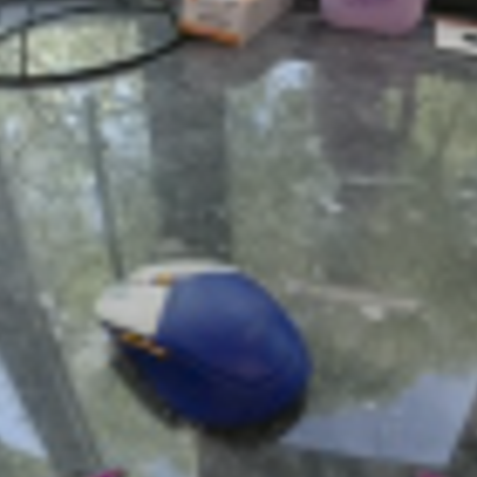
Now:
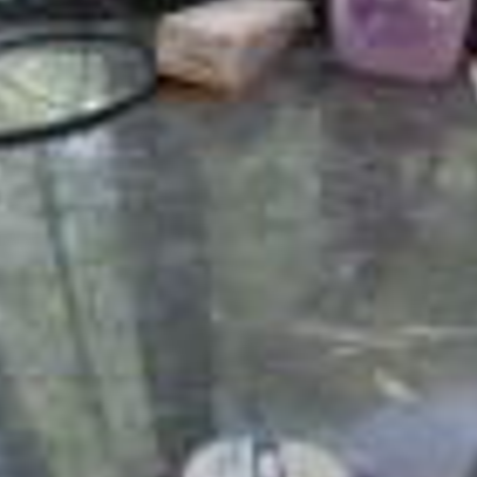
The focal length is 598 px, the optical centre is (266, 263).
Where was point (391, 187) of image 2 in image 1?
[350, 101]
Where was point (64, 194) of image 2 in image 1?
[113, 109]
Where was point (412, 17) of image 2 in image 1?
out of view
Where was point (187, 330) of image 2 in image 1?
[197, 179]
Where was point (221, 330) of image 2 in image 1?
[219, 179]
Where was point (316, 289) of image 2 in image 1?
[286, 157]
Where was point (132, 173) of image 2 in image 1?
[162, 96]
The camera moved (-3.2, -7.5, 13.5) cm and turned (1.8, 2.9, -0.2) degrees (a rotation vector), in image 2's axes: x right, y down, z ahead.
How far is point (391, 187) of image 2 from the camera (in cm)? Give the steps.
Match in image 1: (350, 101)
Lens distortion: too large to triangulate
Estimated depth ≈ 36.9 cm
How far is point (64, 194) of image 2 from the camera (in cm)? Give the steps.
Match in image 1: (113, 109)
Lens distortion: too large to triangulate
Estimated depth ≈ 35.4 cm
